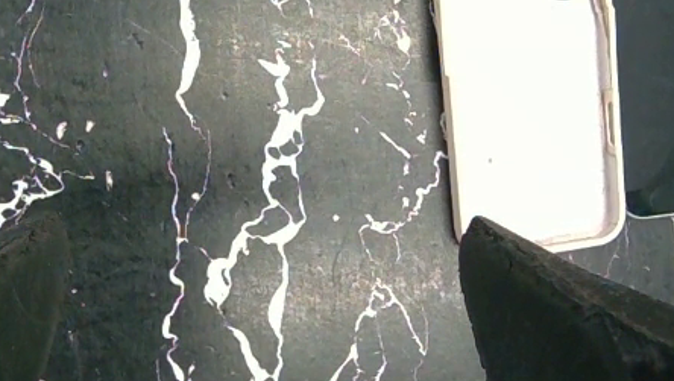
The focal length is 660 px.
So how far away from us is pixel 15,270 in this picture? approximately 11.6 centimeters
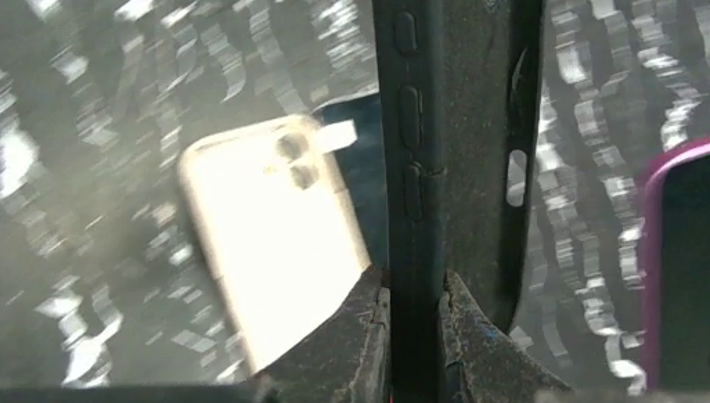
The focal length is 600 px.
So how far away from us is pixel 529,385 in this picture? approximately 7.6 centimeters
